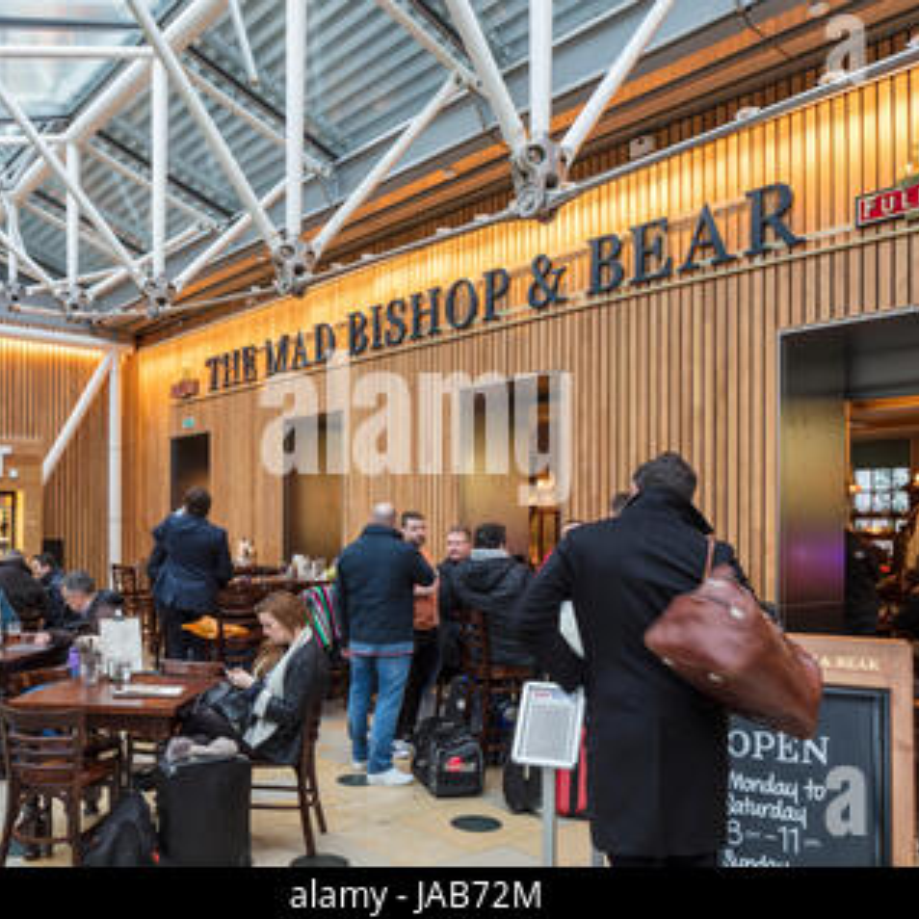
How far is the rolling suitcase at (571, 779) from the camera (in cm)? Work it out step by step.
Edges: (581, 731), (581, 819)
True span ≈ 38.7 cm
Apparent span = 819 − 731 = 88 px
Focal length ≈ 890 px
Depth = focal length × true span / apparent span = 890 × 38.7 / 88 = 391.4 cm
